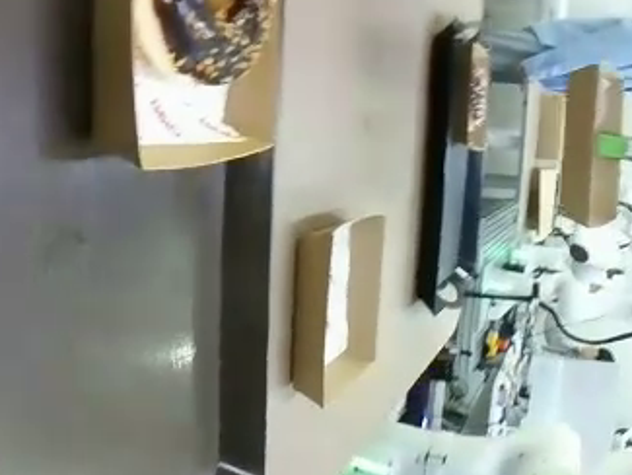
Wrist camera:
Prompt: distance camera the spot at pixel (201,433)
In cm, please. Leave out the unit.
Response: 42.0

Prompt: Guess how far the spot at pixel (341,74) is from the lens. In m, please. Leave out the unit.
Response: 0.579

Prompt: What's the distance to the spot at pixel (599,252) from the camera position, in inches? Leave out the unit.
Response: 95.9

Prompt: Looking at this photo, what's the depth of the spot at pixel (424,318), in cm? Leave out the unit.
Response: 95.6

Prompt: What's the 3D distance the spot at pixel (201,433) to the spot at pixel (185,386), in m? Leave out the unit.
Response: 0.040

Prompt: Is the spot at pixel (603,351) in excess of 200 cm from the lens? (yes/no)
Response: Yes.

